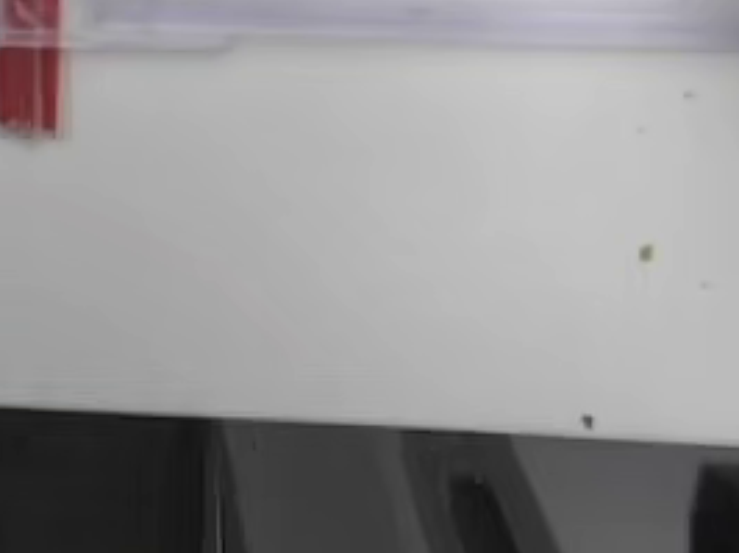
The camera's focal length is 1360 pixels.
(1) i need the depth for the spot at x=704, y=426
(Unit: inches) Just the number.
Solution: 9.3
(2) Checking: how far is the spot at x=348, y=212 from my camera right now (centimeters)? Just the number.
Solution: 21.6
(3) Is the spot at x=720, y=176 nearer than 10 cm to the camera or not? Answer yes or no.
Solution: No
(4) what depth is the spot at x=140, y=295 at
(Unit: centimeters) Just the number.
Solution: 21.8
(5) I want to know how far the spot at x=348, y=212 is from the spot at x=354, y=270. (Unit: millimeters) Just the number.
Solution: 10
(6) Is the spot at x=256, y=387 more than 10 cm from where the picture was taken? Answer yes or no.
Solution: Yes
